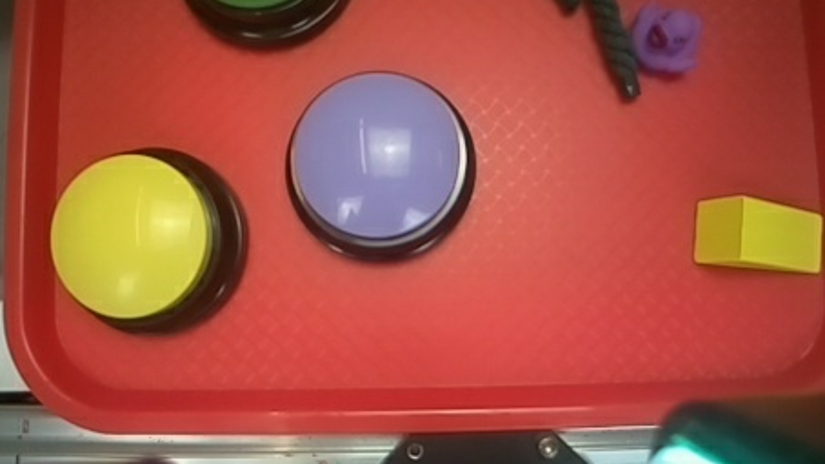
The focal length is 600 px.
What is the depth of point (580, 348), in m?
0.291
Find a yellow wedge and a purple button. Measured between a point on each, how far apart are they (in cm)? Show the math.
Yellow wedge: pixel (758, 233), depth ~ 27.2 cm
Purple button: pixel (378, 159), depth ~ 25.8 cm
Offset across the image ~ 17.6 cm
Depth offset = 27.2 - 25.8 = 1.4 cm
Distance = sqrt(offset across the image**2 + depth offset**2) = sqrt(17.6**2 + 1.4**2) = 17.7 cm
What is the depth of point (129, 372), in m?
0.284
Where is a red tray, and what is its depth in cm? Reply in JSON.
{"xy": [520, 326], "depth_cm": 29.0}
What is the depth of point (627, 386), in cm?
28.9
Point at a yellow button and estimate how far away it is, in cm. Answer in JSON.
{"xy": [135, 233], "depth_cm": 24.8}
